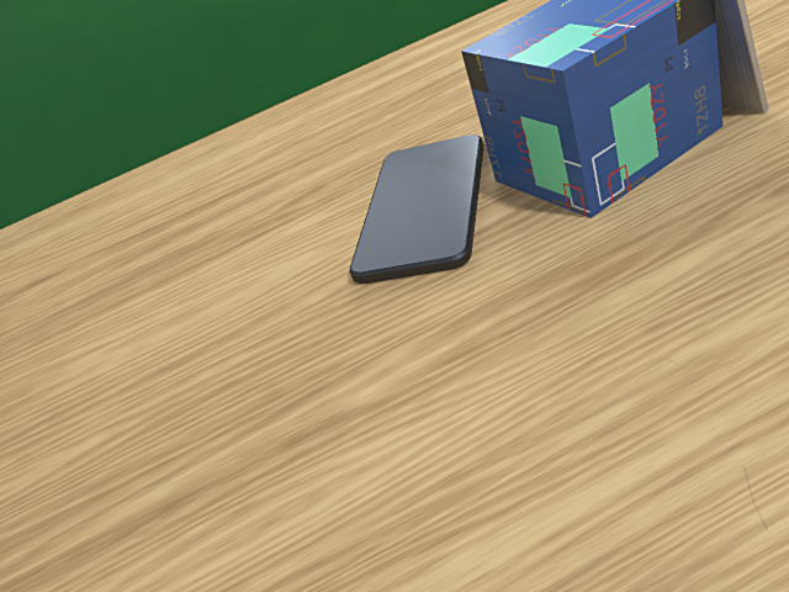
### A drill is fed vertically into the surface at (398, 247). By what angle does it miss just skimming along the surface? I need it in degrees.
approximately 90 degrees

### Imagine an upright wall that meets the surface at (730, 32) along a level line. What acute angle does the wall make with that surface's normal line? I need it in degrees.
approximately 77 degrees

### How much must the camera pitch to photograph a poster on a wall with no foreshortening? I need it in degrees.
approximately 34 degrees

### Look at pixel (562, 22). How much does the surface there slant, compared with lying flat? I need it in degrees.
approximately 0 degrees

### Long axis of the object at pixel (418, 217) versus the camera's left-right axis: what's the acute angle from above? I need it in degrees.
approximately 81 degrees

